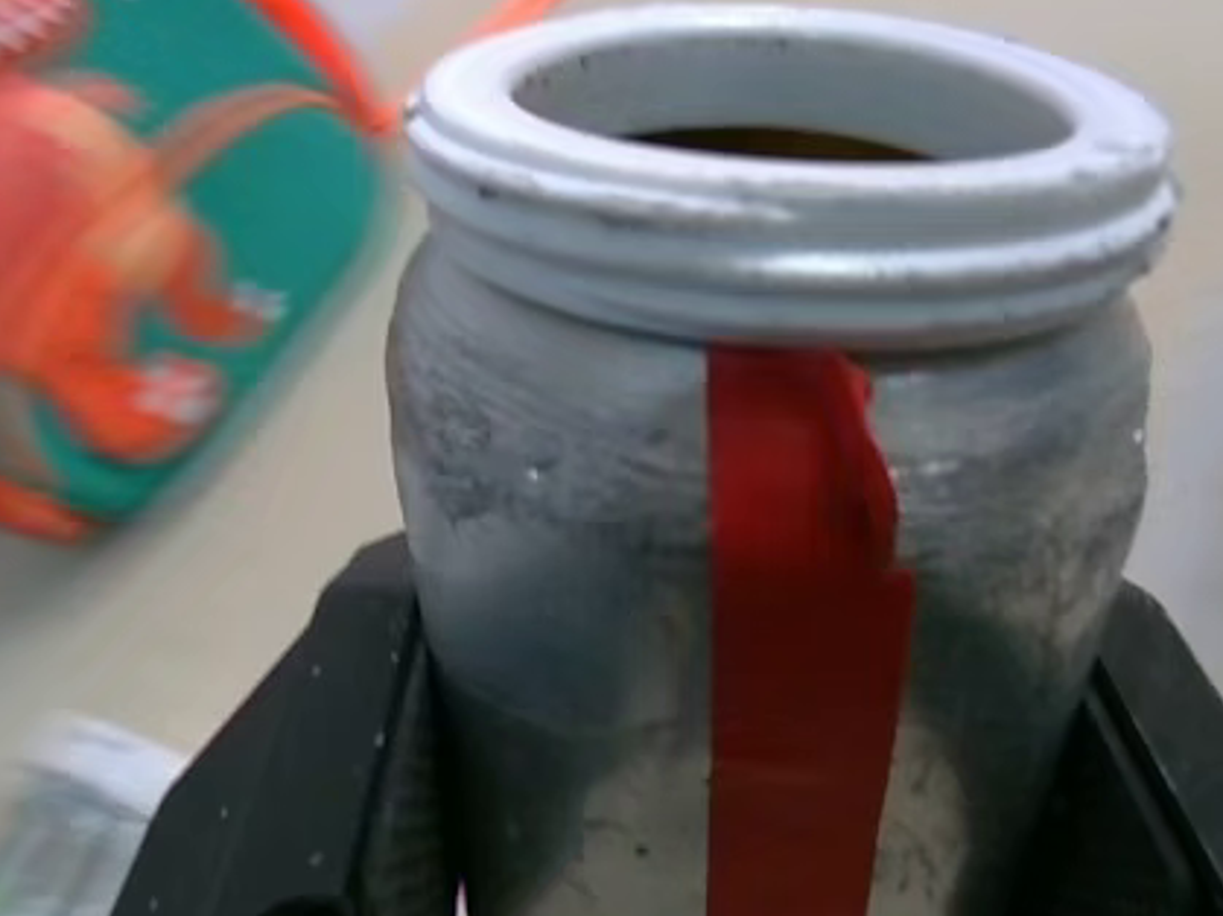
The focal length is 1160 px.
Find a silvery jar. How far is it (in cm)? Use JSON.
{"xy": [777, 619], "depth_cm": 5.7}
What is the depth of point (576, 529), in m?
0.058
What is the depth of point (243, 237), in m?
0.450
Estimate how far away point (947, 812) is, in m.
0.065
